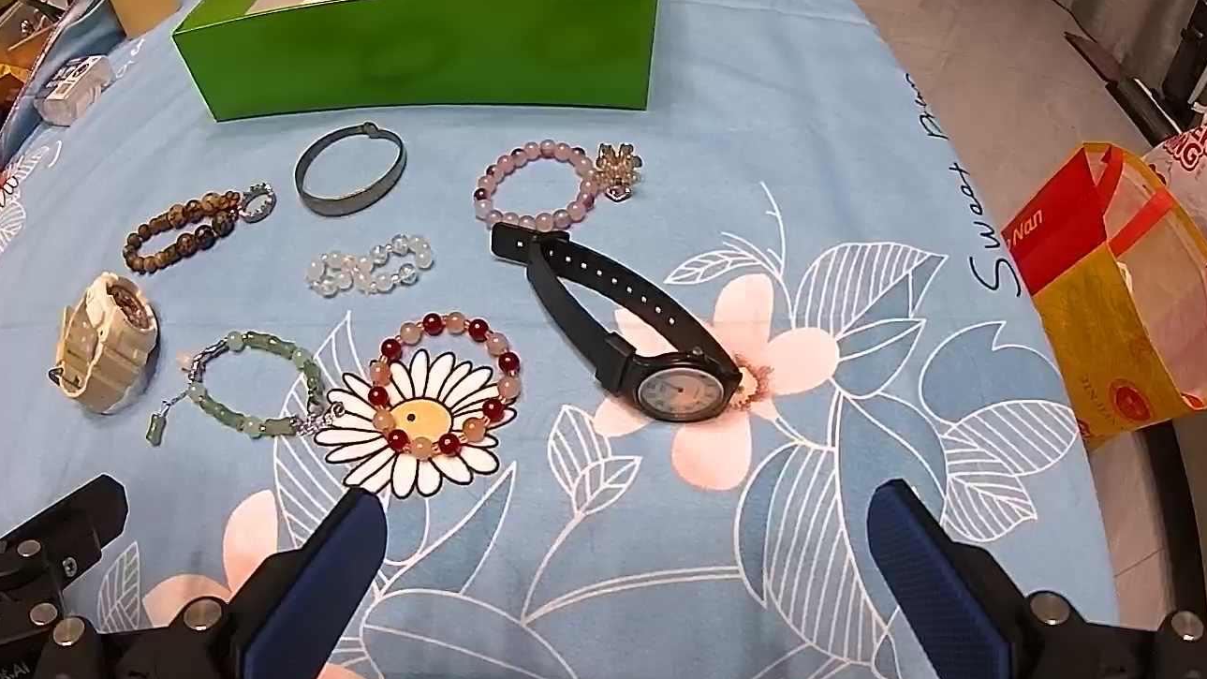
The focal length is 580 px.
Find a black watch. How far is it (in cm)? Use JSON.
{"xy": [689, 383], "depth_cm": 19.1}
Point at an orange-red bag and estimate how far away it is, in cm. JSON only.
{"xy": [1116, 265], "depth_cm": 37.9}
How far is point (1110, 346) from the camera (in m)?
0.40
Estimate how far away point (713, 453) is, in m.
0.20
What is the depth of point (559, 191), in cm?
25.8
